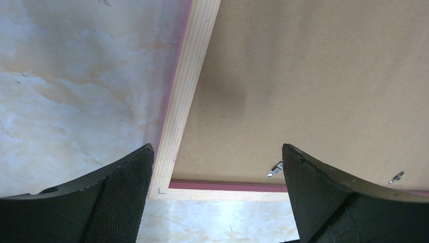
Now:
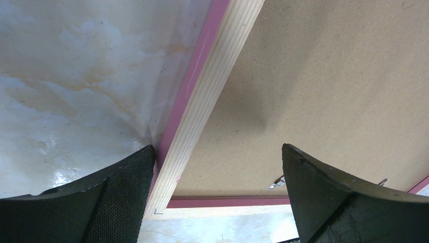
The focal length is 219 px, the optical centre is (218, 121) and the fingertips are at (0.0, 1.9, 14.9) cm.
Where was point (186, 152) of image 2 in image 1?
[177, 133]
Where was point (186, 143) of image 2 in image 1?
[176, 125]
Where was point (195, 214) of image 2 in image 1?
[197, 196]
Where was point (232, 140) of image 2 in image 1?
[220, 125]
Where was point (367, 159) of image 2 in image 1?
[371, 148]
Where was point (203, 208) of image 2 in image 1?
[203, 190]
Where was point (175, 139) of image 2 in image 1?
[166, 121]
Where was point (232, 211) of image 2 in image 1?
[233, 196]
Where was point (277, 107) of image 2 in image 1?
[257, 93]
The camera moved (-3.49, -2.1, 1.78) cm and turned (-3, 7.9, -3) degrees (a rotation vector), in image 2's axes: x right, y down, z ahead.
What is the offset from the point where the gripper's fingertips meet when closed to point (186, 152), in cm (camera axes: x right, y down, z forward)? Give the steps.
Same point in image 1: (177, 133)
Lens distortion: small
With the camera's turn undone = (177, 133) rotated by (3, -7.9, 3) degrees = (144, 119)
Shift in x = 144 - 186 = -42 px
Pixels from centre = 144 - 218 = -74 px
Depth = (focal length × move right - pixels from centre × move ahead) / shift = (219 × (-3.49) - (-74) × 1.78) / (-42) = (-764.31 - (-131.72)) / (-42) = -632.59 / (-42) = 15.1 cm
Right of the camera = (x - centre x) × depth / focal length = (186 - 218) × 15.1 / 219 = -2.2 cm
Down from the camera = (y - centre y) × depth / focal length = (152 - 121) × 15.1 / 219 = 2.1 cm
Offset = (right, down, depth) - fingertips = (-2.2, 2.1, 15.1) - (0.0, 1.9, 14.9) = (-2.2, 0.2, 0.2) cm
Is that point where the fingertips would close? maybe
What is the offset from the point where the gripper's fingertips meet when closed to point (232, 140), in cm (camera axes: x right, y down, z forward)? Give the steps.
Same point in image 1: (220, 125)
Lens distortion: small
With the camera's turn undone = (220, 125) rotated by (3, -7.9, 3) degrees = (190, 113)
Shift in x = 190 - 232 = -42 px
Pixels from centre = 190 - 218 = -28 px
Depth = (focal length × move right - pixels from centre × move ahead) / shift = (219 × (-3.49) - (-28) × 1.78) / (-42) = (-764.31 - (-49.84)) / (-42) = -714.47 / (-42) = 17.0 cm
Right of the camera = (x - centre x) × depth / focal length = (232 - 218) × 17.0 / 219 = 1.1 cm
Down from the camera = (y - centre y) × depth / focal length = (140 - 121) × 17.0 / 219 = 1.5 cm
Offset = (right, down, depth) - fingertips = (1.1, 1.5, 17.0) - (0.0, 1.9, 14.9) = (1.1, -0.4, 2.1) cm
Is that point where the fingertips would close? no
